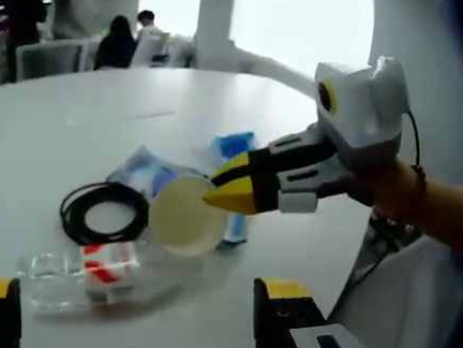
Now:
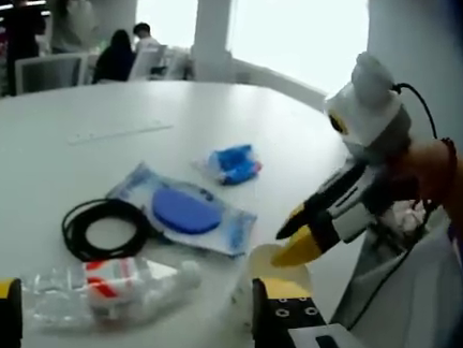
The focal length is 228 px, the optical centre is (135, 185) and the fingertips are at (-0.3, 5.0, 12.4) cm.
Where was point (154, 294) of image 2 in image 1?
[153, 280]
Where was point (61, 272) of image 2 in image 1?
[58, 256]
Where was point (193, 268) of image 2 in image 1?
[193, 254]
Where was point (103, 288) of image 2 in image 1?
[101, 272]
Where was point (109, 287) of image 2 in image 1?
[107, 271]
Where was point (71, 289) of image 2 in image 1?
[68, 273]
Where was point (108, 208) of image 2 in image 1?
[108, 192]
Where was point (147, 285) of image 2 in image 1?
[146, 270]
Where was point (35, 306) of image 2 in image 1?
[32, 291]
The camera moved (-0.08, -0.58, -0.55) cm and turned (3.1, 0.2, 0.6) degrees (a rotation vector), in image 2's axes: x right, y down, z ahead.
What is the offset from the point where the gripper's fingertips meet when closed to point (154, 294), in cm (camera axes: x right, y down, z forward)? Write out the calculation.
In image 1: (153, 280)
Lens distortion: too large to triangulate
Estimated depth ~ 19.3 cm
Right of the camera ~ 1.8 cm
Down from the camera ~ 10.1 cm
From the fingertips = (right, down, depth) - fingertips = (1.8, 10.1, 19.3) - (-0.3, 5.0, 12.4) = (2.1, 5.1, 6.9) cm
If I closed now, would that point be between the fingertips? no
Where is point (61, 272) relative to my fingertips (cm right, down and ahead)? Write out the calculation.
In image 1: (58, 256)
Lens distortion: too large to triangulate
Estimated depth ~ 18.7 cm
Right of the camera ~ -6.6 cm
Down from the camera ~ 7.8 cm
From the fingertips = (right, down, depth) - fingertips = (-6.6, 7.8, 18.7) - (-0.3, 5.0, 12.4) = (-6.3, 2.8, 6.3) cm
If I closed now, would that point be between the fingertips? no
